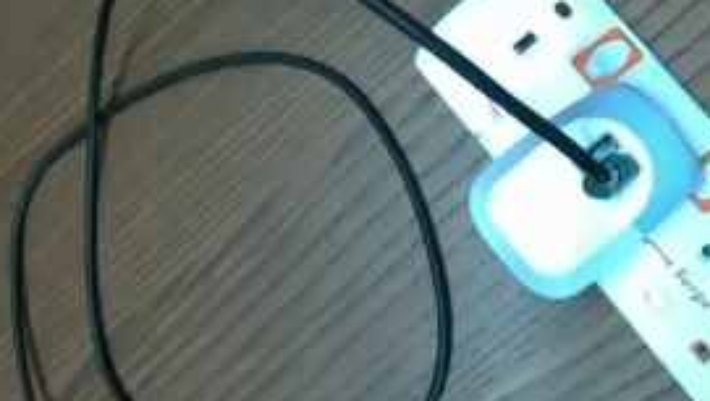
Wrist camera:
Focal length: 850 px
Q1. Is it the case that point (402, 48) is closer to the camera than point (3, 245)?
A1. yes

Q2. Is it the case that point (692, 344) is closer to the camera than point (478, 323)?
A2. yes

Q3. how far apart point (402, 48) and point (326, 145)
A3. 0.051m

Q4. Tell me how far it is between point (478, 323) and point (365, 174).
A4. 0.076m

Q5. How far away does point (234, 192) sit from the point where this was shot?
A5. 0.373m

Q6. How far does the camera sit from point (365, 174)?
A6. 0.352m

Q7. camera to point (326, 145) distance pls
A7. 0.358m

